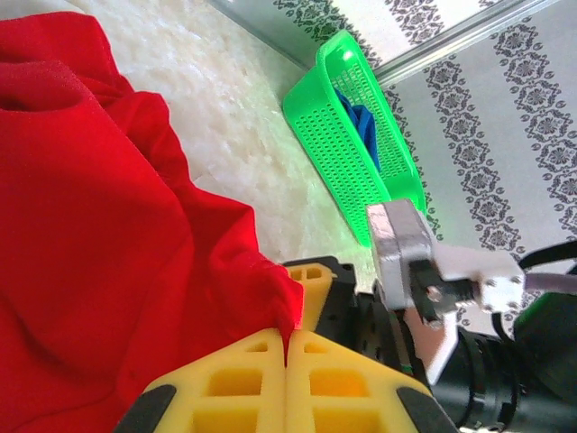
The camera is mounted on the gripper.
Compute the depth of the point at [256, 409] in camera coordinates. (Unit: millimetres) Approx. 58 mm.
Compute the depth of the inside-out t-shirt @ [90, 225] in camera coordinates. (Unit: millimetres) Approx. 182 mm.
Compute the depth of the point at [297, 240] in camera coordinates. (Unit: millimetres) Approx. 475 mm.
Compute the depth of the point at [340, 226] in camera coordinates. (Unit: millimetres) Approx. 598 mm.
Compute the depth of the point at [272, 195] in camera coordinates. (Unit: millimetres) Approx. 458 mm.
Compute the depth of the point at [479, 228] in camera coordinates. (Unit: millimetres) Approx. 708 mm.
